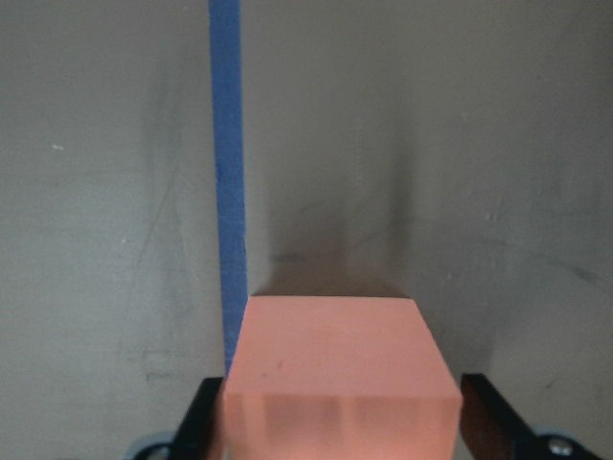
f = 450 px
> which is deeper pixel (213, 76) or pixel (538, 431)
Farther: pixel (538, 431)
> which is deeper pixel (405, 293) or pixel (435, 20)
Farther: pixel (405, 293)
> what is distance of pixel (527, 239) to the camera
163 mm, roughly.
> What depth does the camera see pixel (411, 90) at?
Around 150 mm.
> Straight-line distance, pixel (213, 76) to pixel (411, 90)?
I'd say 67 mm.
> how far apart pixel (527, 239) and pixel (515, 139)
Approximately 37 mm.
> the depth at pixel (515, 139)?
About 153 mm.
